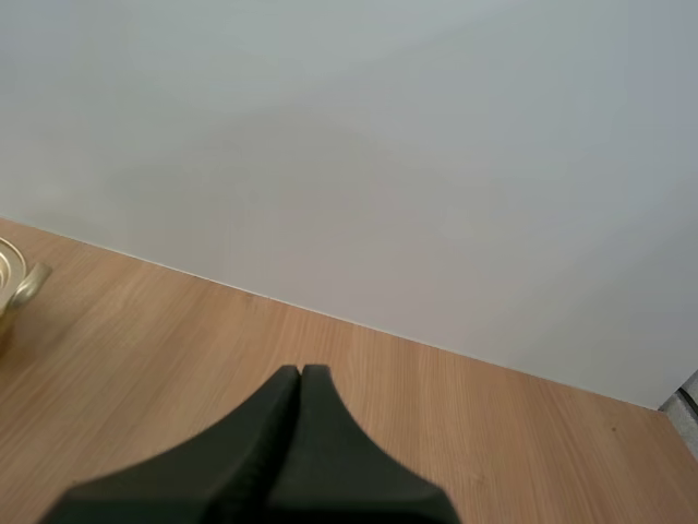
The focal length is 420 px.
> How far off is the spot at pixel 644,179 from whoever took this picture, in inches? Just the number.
15.3
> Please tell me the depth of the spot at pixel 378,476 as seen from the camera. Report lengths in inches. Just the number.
2.3
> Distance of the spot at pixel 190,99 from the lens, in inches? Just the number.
15.8
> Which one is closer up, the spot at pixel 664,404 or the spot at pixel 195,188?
spot at pixel 195,188
